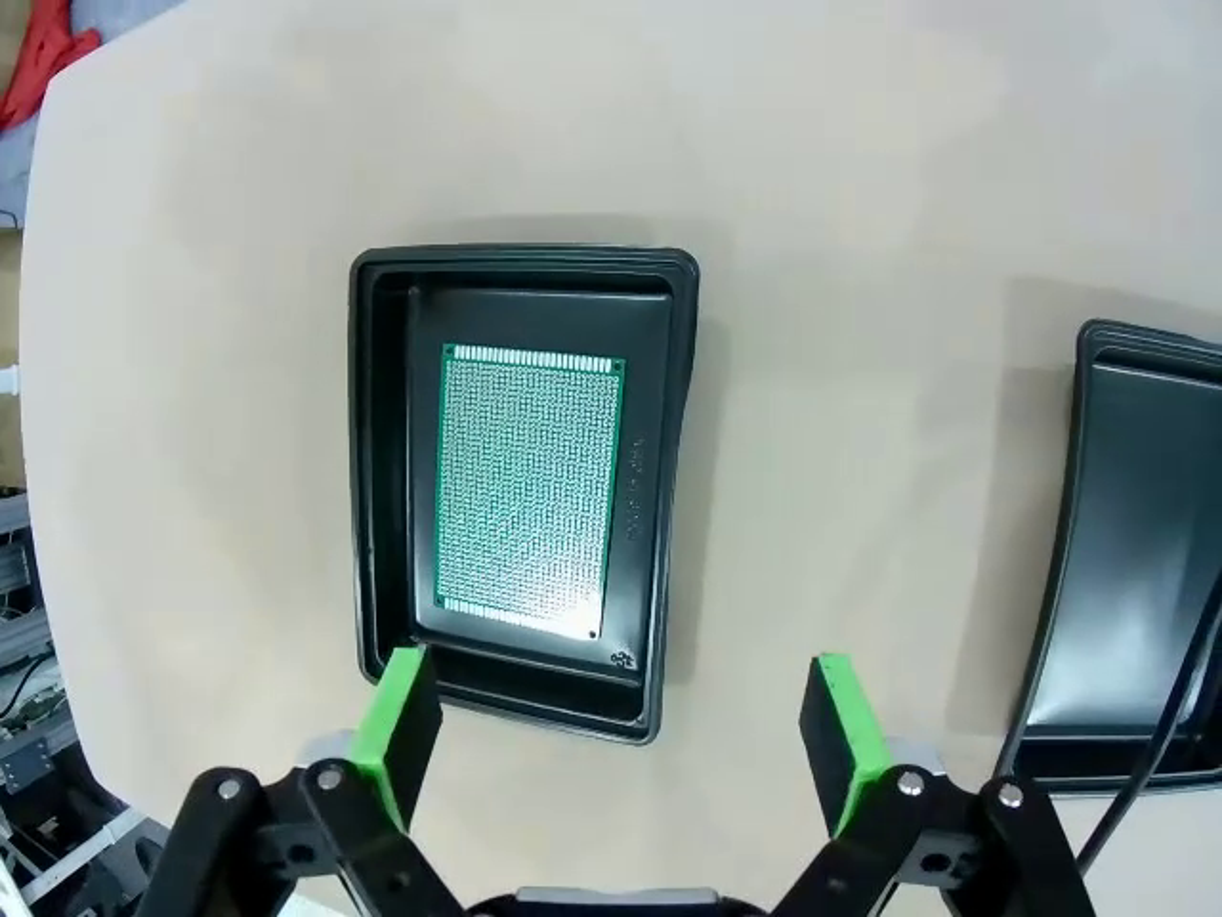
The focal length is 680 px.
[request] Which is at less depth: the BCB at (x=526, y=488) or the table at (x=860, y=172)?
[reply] The BCB at (x=526, y=488) and the table at (x=860, y=172) differ in depth, and the closer of them is the table.
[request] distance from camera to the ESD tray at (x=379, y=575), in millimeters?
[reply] The ESD tray at (x=379, y=575) is at a depth of 287 millimeters.
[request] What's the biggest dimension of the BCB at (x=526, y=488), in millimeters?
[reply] Tip to tip, the BCB at (x=526, y=488) measures about 119 millimeters.
